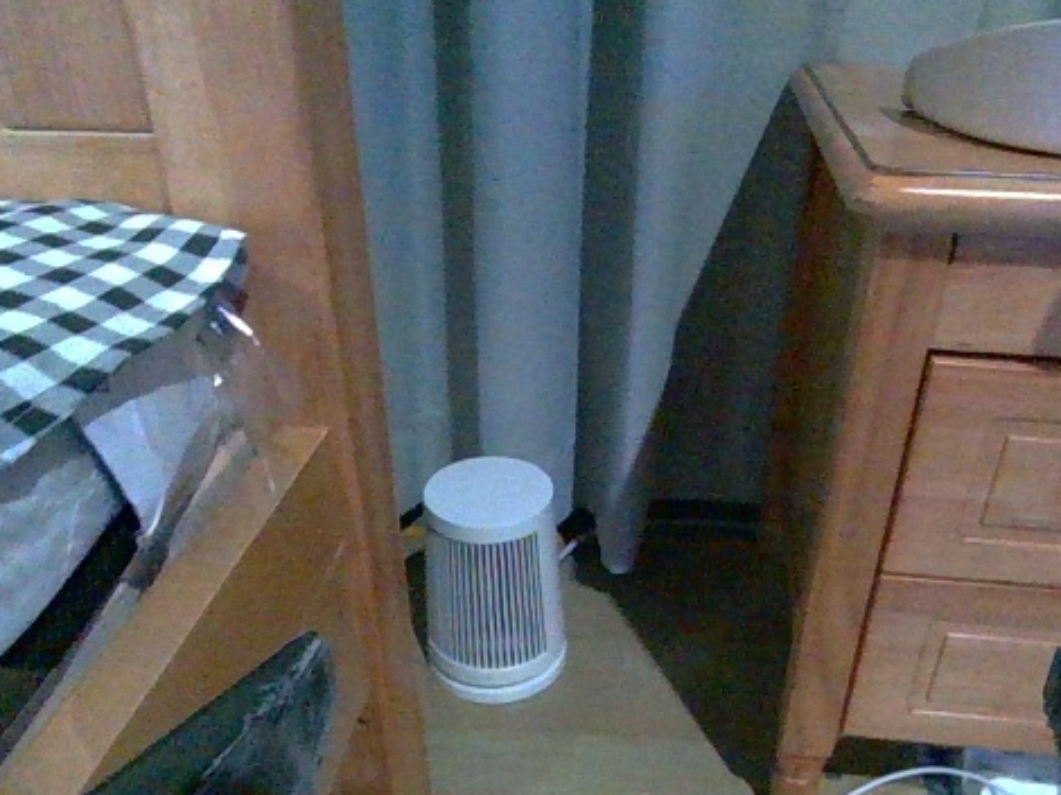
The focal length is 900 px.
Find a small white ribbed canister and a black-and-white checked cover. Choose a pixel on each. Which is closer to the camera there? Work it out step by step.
Small white ribbed canister: at (493, 577), depth ≈ 76.7 cm
Black-and-white checked cover: at (23, 303), depth ≈ 25.9 cm
Depths: 25.9 < 76.7
Answer: black-and-white checked cover
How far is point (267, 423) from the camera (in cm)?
37.6
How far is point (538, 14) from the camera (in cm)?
66.8
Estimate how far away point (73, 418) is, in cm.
26.5
